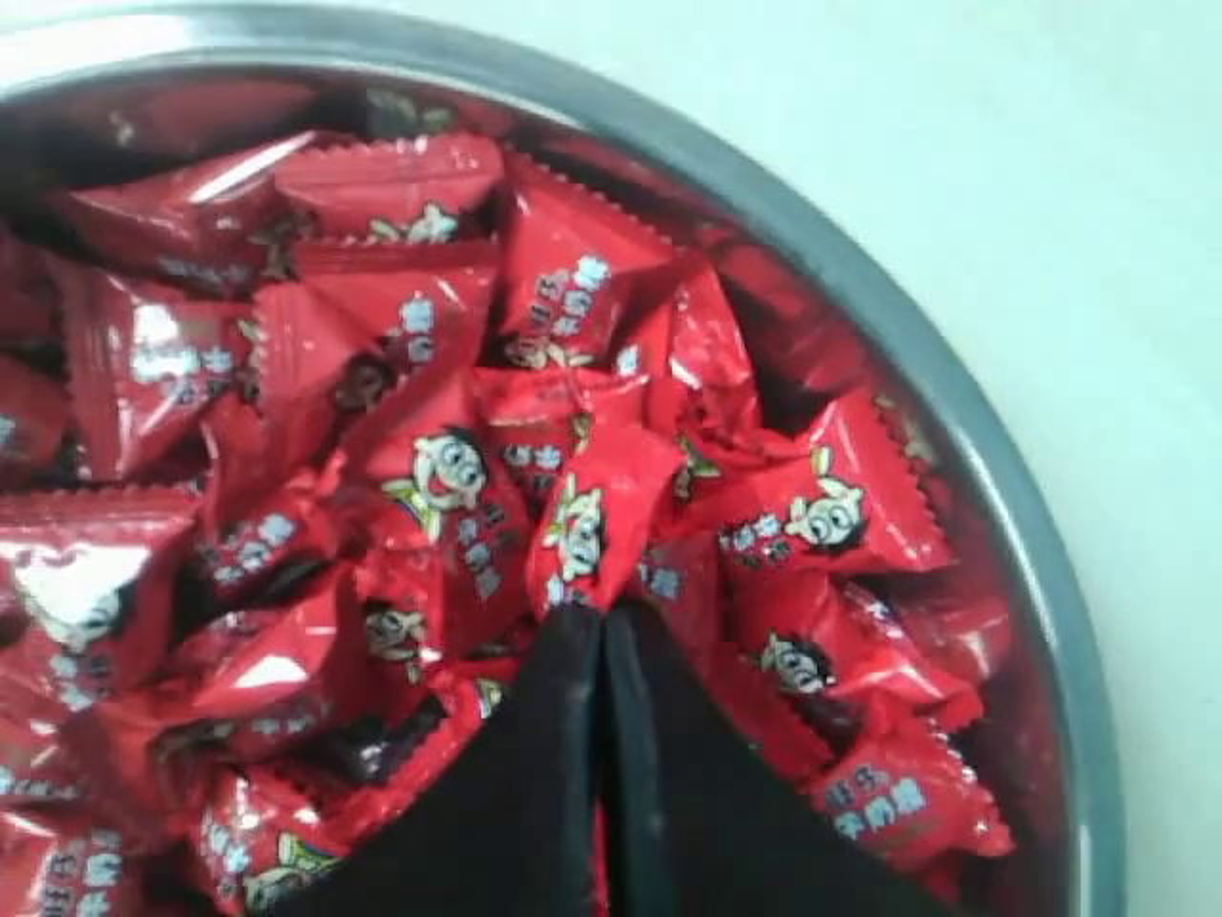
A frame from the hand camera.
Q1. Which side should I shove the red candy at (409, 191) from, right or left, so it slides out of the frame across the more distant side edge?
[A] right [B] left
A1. [B] left

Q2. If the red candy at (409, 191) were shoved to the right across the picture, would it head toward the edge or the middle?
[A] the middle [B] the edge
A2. [A] the middle

